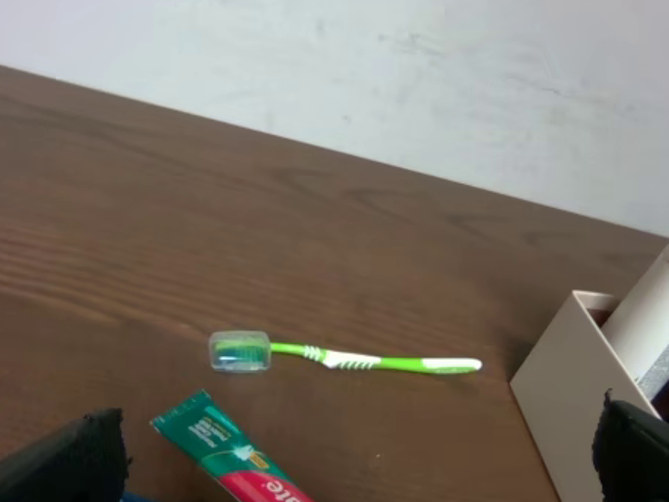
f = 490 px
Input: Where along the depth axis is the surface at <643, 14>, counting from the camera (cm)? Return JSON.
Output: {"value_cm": 51.0}
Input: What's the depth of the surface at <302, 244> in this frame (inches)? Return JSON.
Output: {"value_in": 17.2}
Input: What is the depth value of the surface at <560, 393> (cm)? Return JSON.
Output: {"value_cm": 29.7}
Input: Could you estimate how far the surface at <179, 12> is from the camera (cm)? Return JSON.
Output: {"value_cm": 53.4}
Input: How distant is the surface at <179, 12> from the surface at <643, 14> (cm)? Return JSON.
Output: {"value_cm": 49.6}
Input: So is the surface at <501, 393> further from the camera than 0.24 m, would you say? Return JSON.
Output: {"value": true}
